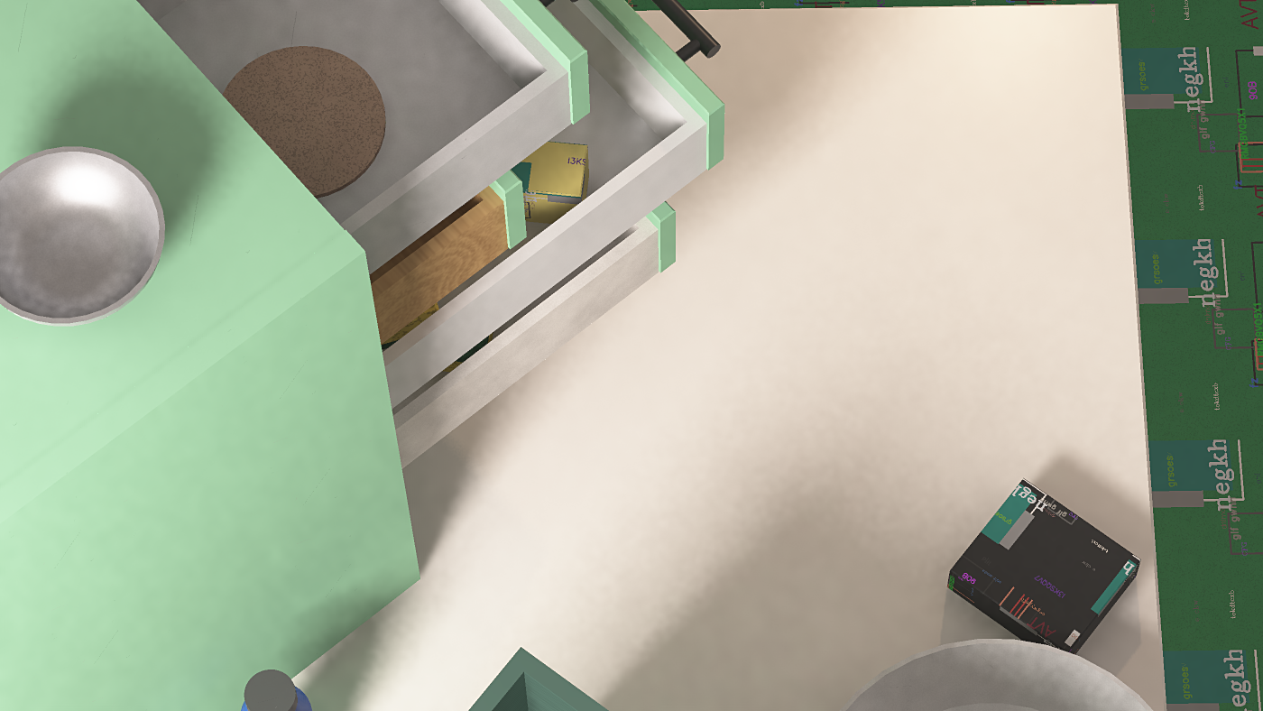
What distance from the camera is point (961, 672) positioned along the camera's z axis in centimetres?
240.6

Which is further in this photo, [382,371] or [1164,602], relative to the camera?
[1164,602]

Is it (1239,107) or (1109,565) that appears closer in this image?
(1109,565)

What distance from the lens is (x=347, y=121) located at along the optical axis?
2160 mm

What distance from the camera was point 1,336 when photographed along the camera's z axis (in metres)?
2.017

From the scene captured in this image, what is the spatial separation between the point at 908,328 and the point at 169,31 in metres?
0.574

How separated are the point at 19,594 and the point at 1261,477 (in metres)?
1.568

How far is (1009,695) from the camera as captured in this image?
2417mm

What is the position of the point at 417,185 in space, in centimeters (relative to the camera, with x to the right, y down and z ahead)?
(-11.3, -9.0, 208.6)

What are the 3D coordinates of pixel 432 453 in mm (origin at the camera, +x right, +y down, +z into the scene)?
(-126, 62, 2498)

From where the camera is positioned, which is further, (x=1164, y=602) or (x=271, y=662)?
(x=1164, y=602)

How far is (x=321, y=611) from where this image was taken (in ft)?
7.825

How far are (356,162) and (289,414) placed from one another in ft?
0.468

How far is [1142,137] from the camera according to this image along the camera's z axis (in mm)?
3505

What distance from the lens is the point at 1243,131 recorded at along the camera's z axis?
3.506 metres

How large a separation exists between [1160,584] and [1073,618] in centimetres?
93.4

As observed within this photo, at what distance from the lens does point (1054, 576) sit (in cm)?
242.7
